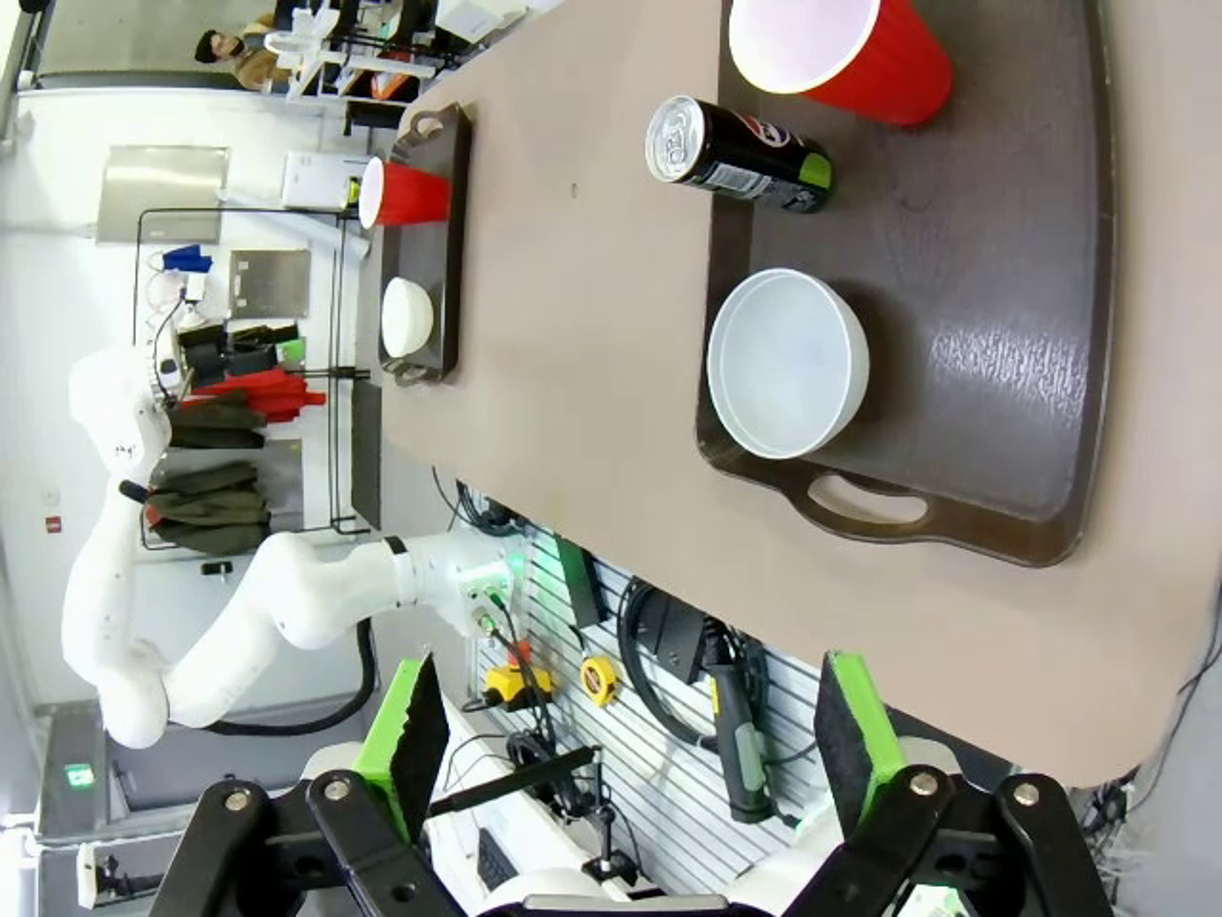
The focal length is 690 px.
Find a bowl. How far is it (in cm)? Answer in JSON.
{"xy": [787, 344], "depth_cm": 44.8}
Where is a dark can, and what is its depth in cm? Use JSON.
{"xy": [701, 144], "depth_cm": 35.5}
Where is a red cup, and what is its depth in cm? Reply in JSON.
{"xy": [401, 195], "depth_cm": 81.4}
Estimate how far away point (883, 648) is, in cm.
41.8
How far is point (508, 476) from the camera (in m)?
0.81
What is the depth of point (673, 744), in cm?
83.5
